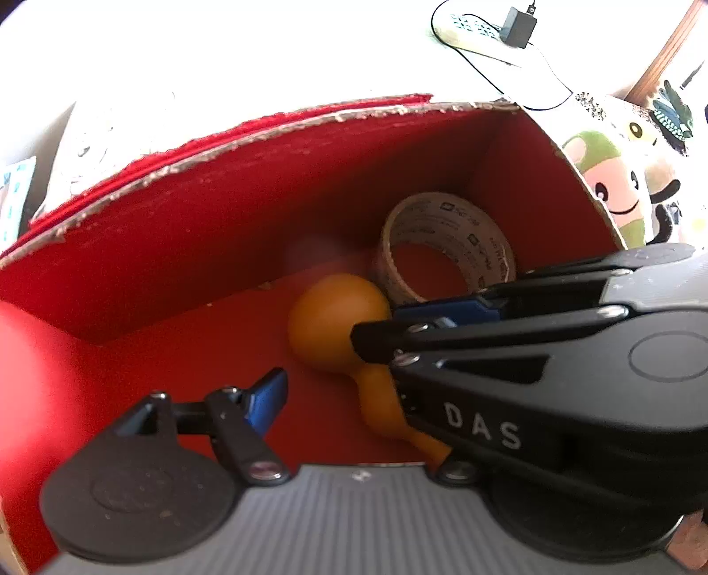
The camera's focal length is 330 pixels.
Give me the depth of the orange gourd near 336,319. (Unit: centimeters) No need to be exact. Write numbers in words. Answer: seventeen centimetres
Compare the depth of the spot at pixel 266,44 and the red cardboard box near 221,212. Which is farther? Answer: the spot at pixel 266,44
Which object lies further away from the lens, the spot at pixel 155,344 or the spot at pixel 173,249? Answer: the spot at pixel 155,344
camera to the spot at pixel 368,431 distance pls
(Unit: centimeters) No need to be exact. Write numbers in words. Answer: twenty centimetres
With the spot at pixel 392,125 as zero, what's the depth of the spot at pixel 205,32 in centimeters? No need to be exact. Write numbers in words. Answer: twenty centimetres
Range to the spot at pixel 407,154 in centimeters? No need to be exact. Write numbers in words. Answer: fifteen centimetres
What's the 3D distance the red cardboard box near 221,212 to the orange gourd near 336,319 in centimeters? No need to be exact. Write numbers in words. Answer: eight centimetres
